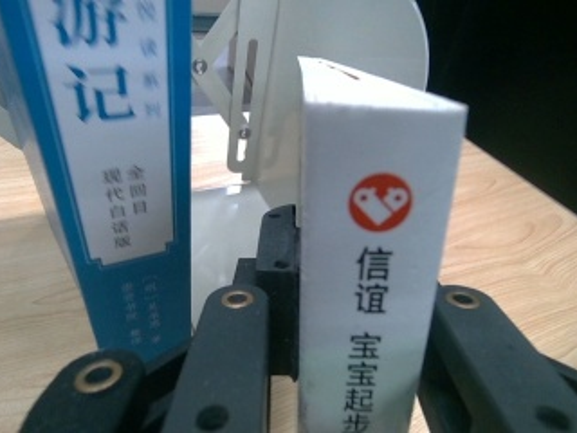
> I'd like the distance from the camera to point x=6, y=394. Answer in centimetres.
17.6 cm.
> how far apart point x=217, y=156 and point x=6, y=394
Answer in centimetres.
22.6 cm.
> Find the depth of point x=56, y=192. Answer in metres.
0.076 m.
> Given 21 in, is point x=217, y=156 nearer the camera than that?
Yes.
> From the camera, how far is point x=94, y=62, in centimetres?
6.4 cm.
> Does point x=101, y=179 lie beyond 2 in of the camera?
Yes.
